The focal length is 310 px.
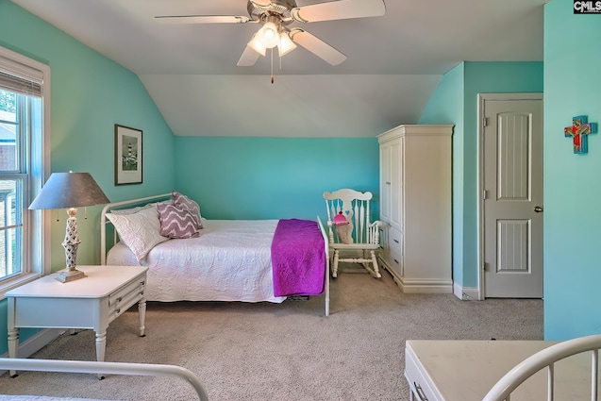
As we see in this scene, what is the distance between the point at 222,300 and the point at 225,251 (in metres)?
0.44

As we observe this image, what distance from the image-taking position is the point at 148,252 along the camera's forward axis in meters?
2.69

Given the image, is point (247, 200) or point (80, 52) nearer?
point (80, 52)

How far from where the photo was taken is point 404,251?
11.0 feet

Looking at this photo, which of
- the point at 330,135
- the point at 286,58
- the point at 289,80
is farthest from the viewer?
the point at 330,135

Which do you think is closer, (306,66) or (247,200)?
(306,66)

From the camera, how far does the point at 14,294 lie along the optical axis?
1.84 m

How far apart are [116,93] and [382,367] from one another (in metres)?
3.38

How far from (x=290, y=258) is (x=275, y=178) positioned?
2.03m

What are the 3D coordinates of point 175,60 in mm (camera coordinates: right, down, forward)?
(-1236, -1385, 3072)

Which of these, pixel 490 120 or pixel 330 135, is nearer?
pixel 490 120

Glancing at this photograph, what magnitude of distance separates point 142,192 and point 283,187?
1844mm

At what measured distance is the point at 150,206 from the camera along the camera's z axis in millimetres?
3347

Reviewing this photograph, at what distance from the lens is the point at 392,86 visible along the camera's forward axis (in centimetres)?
367

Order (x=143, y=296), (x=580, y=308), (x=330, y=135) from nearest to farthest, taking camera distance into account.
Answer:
1. (x=580, y=308)
2. (x=143, y=296)
3. (x=330, y=135)

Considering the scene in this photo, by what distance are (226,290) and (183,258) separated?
468 millimetres

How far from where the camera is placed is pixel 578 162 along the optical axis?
5.84 feet

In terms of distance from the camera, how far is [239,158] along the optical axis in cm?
453

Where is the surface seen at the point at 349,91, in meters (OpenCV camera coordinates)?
(0.60, -1.32, 3.77)

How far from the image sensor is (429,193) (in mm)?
3326

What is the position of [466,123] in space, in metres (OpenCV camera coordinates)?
(1.65, -0.77, 3.08)

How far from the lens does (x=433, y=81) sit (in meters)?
3.61

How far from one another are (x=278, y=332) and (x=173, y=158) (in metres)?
3.09
